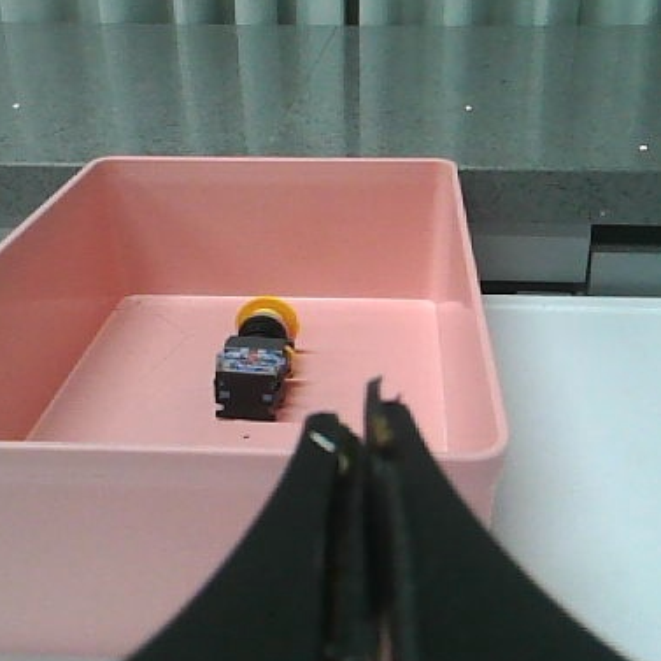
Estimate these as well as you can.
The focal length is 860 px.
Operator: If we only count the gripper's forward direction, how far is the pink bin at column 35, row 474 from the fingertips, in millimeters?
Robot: 141 mm
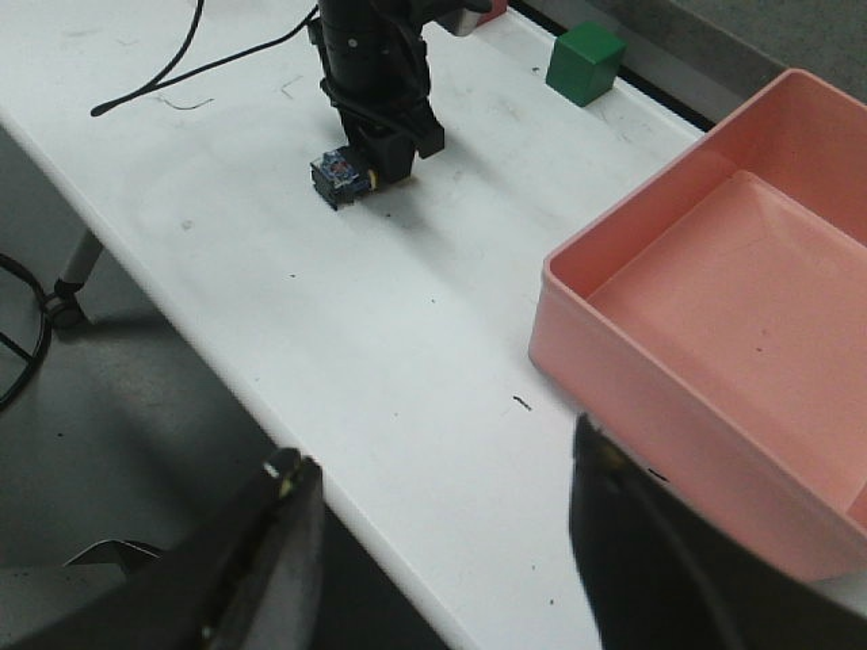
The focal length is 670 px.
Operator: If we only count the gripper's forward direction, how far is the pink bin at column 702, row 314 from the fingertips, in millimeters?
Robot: 374 mm
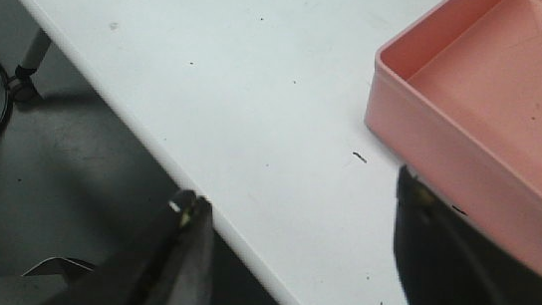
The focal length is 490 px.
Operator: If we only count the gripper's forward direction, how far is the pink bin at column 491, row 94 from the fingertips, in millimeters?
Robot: 374 mm
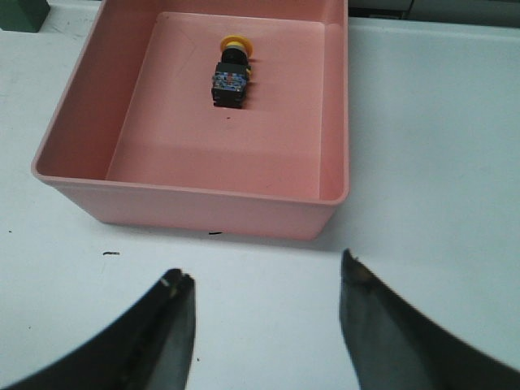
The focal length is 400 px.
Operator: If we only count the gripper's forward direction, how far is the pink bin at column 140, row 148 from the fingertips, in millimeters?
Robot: 312 mm
